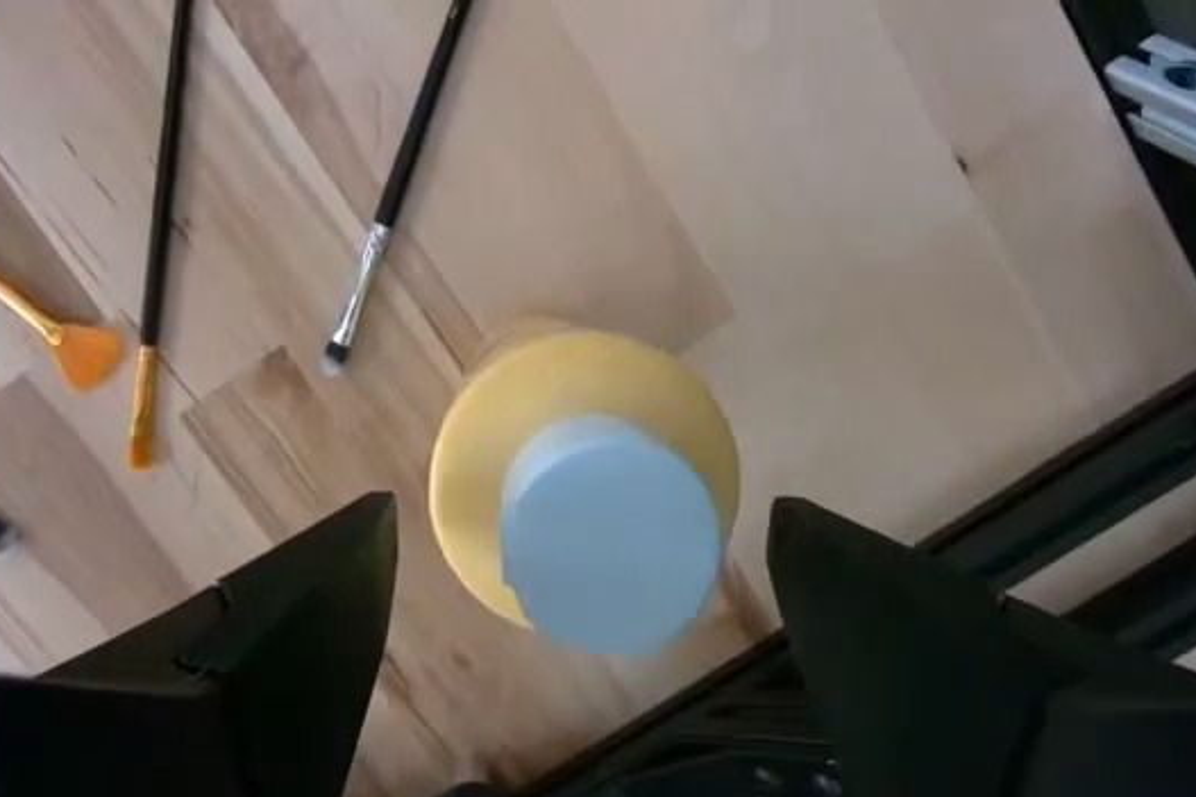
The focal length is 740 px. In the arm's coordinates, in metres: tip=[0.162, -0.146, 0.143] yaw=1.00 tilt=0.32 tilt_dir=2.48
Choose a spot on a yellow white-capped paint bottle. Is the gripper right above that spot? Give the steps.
Yellow white-capped paint bottle: pixel (584, 512)
Where the gripper would land: (589, 543)
Gap right in the image ≈ -0.003 m
Gap up in the image ≈ 0.009 m
Image right, in the arm's axes = (cos(yaw), sin(yaw)) = (cos(1.00), sin(1.00)) = (0.540, 0.841)
Image up, in the arm's axes = (-sin(yaw), cos(yaw)) = (-0.841, 0.540)
Move = gap right × image right + gap up × image up = -0.003 × (0.540, 0.841) + 0.009 × (-0.841, 0.540) = (-0.009, 0.002) m
New position = tip + move = (0.162, -0.146) + (-0.009, 0.002) = (0.153, -0.144) m
Distance to move = √((-0.009)² + 0.002²) = 0.009 m
Lined up (within 0.02 m)? 0.009 < 0.02, so yes
